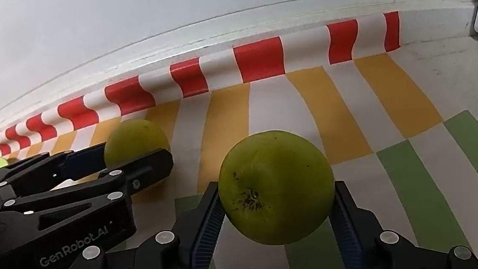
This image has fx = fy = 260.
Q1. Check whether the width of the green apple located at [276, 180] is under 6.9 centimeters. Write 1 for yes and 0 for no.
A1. 1

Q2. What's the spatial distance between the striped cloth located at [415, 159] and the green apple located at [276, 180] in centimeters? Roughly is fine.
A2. 11

